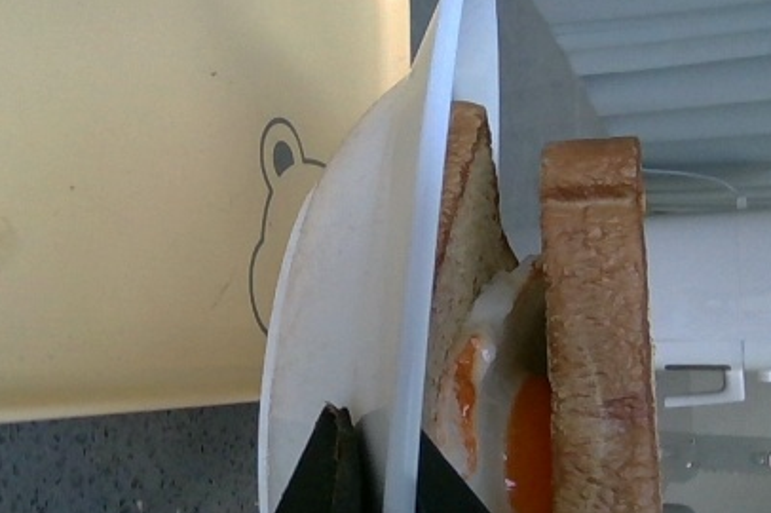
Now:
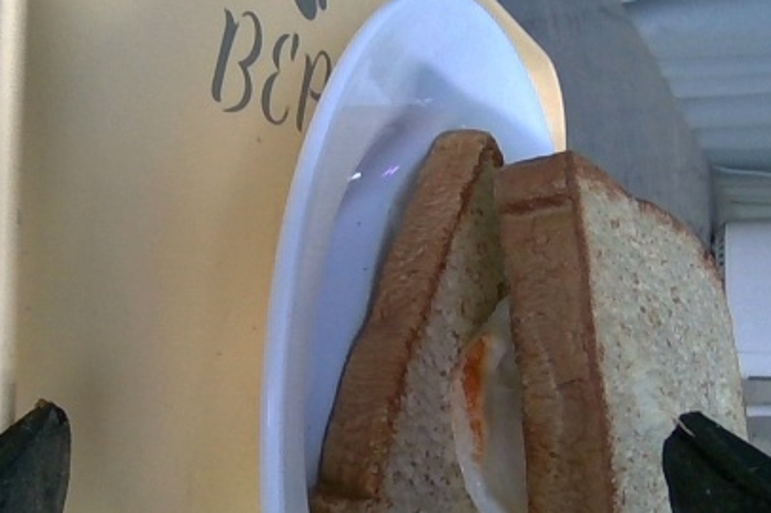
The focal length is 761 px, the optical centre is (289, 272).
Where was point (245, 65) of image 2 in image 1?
out of view
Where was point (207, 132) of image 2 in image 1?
out of view
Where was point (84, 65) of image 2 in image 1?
out of view
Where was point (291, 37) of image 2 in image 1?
out of view
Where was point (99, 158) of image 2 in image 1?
out of view
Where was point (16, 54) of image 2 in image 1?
out of view
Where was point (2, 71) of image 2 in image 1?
out of view
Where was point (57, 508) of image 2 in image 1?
on the gripper
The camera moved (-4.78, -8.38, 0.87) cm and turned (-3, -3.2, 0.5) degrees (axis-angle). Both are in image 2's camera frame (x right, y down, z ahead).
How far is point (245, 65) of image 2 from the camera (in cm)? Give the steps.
Match in image 1: out of view, so can't triangulate
Estimated depth ≈ 16.3 cm
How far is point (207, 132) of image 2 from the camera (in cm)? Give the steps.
Match in image 1: out of view, so can't triangulate
Estimated depth ≈ 15.1 cm
